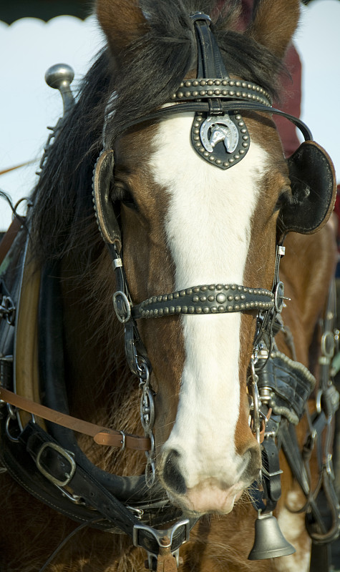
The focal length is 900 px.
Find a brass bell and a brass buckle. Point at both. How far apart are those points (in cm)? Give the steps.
Brass bell: pixel (269, 539), depth ≈ 139.0 cm
Brass buckle: pixel (64, 455), depth ≈ 132.1 cm
Difference across the image ≈ 33.9 cm
Depth difference = 139.0 - 132.1 = 6.9 cm
Straight-line distance = sqrt(difference across the image^2 + depth difference^2) = sqrt(33.9^2 + 6.9^2) = 34.6 cm
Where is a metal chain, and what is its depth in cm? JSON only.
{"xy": [147, 420], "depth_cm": 119.5}
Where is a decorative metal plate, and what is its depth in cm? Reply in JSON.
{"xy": [220, 138], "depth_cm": 115.4}
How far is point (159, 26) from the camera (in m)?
1.231
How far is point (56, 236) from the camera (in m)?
1.398
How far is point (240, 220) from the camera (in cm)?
112.5
